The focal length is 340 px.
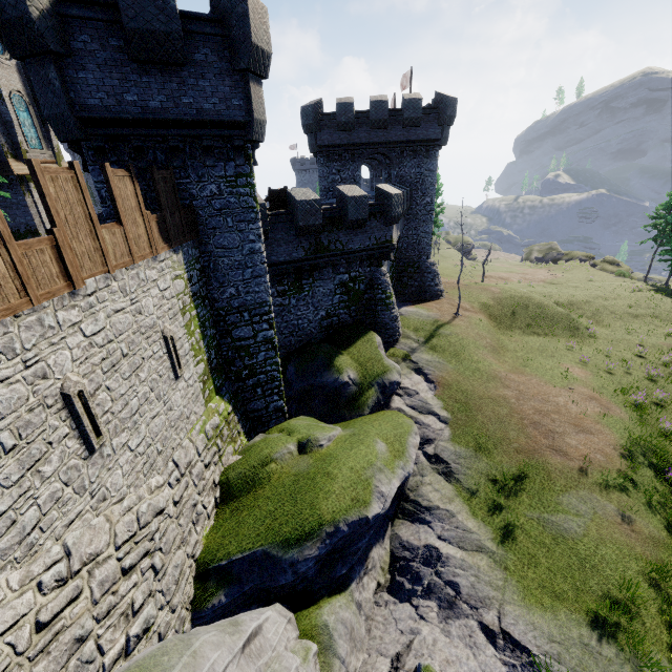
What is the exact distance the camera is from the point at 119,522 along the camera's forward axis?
7.20 m

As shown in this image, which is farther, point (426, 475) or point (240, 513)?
point (426, 475)

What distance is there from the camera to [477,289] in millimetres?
32781

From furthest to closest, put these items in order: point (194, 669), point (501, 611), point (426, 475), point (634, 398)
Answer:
1. point (634, 398)
2. point (426, 475)
3. point (501, 611)
4. point (194, 669)

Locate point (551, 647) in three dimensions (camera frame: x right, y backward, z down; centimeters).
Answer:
(550, -857, 794)

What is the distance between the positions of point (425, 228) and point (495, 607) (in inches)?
1051

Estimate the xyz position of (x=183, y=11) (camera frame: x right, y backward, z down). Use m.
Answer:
(-4.23, -9.30, -8.99)

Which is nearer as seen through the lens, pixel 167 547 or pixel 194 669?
pixel 194 669

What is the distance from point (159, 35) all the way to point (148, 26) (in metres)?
0.26

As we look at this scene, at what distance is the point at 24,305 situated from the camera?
5410 millimetres

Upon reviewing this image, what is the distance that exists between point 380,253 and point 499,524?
16.2 m

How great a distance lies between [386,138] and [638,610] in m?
29.1

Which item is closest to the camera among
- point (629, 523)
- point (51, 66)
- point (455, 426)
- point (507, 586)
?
point (51, 66)

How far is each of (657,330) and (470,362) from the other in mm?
19571

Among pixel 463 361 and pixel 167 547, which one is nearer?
pixel 167 547

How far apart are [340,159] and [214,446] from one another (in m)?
24.5

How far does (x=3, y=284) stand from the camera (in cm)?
511

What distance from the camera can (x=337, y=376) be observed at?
61.0ft

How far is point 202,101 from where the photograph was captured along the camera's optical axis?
10.2m

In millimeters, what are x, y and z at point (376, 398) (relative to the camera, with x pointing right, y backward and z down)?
(2207, -18344, 3411)

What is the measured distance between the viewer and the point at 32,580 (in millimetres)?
5277

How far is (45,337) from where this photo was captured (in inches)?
228

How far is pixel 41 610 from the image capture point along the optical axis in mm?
5238
